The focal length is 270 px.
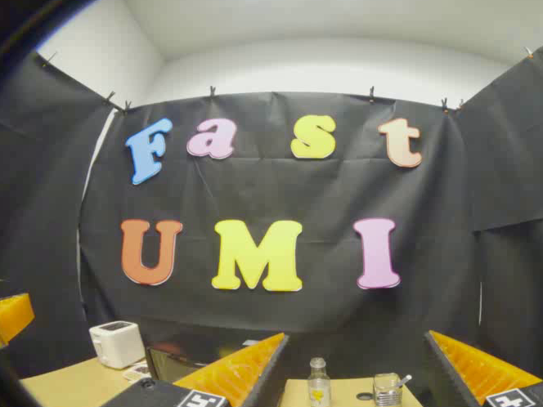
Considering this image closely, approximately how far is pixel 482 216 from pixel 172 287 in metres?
1.273

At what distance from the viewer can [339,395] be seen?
1.878ft

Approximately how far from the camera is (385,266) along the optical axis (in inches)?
34.04

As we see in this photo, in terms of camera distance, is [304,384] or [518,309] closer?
[518,309]

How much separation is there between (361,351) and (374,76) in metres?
1.603

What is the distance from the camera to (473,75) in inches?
49.03

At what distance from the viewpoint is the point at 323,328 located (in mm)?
844

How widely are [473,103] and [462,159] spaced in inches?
13.58

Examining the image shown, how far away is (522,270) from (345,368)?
2.491 feet

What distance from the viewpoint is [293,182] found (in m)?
1.055

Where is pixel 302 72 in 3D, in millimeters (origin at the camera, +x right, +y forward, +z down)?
(113, 1369, -876)

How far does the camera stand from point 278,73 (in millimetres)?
1390

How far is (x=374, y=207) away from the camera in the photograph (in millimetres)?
959

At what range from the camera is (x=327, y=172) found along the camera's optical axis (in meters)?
1.044

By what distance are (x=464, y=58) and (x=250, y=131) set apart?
1.728 meters

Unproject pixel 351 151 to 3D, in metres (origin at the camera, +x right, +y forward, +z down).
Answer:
(0.325, 1.061, -0.256)

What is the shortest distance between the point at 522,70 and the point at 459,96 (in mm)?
611

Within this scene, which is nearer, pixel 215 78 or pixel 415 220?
pixel 415 220

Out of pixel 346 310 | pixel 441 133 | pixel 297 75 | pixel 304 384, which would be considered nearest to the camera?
pixel 304 384

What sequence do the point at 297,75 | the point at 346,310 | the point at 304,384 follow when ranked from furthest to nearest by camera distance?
the point at 297,75 > the point at 346,310 > the point at 304,384

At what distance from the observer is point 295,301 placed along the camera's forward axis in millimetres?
901

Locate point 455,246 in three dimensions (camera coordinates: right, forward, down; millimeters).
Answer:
(698, 813, 176)

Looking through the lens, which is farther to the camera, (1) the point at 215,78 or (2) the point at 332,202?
(1) the point at 215,78
